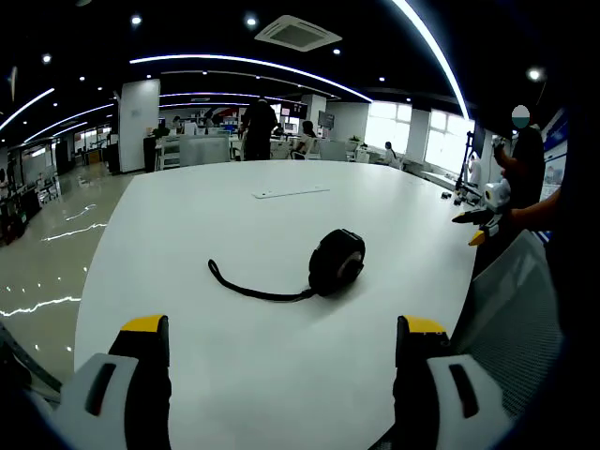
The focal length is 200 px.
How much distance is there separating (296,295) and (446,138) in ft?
20.764

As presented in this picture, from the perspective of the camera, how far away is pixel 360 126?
6074mm

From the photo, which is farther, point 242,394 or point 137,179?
point 137,179

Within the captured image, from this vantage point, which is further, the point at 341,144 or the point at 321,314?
the point at 341,144

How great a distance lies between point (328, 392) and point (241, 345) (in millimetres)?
107

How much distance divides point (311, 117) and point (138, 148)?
19.126 ft

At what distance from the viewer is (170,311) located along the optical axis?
0.671ft

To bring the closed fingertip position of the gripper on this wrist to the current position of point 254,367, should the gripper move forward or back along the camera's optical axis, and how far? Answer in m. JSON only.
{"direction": "forward", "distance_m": 0.050}

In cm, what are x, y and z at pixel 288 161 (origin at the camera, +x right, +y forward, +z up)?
(-2.7, 122.1, 43.1)

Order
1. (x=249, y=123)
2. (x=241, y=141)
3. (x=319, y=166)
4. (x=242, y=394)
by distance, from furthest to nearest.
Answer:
(x=241, y=141) → (x=249, y=123) → (x=319, y=166) → (x=242, y=394)

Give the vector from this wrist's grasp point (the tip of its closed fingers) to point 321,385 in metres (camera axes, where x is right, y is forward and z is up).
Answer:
(0.025, 0.036, -0.099)

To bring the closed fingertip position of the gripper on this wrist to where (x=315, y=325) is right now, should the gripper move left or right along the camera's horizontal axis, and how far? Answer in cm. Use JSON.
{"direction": "right", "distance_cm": 2.5}

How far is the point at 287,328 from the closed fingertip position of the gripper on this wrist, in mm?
118

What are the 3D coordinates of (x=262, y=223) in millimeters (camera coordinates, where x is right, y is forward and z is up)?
(-67, 443, 12)

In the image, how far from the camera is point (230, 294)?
0.251 meters

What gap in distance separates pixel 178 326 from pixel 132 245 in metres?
0.233

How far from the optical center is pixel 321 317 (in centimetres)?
23.5

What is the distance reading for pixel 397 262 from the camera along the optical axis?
356 mm

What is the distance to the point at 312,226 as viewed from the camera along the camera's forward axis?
45.9 centimetres

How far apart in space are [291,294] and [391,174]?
1.523m

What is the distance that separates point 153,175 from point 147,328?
0.966 meters

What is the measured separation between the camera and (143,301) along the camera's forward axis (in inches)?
8.05

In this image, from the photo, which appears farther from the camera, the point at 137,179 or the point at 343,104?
the point at 343,104

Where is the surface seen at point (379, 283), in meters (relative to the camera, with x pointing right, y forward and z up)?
(0.145, 0.300, -0.091)

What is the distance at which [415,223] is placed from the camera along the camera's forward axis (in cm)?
55.9

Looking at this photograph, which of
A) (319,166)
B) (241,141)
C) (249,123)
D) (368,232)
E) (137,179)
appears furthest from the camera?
(241,141)

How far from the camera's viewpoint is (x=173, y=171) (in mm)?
841
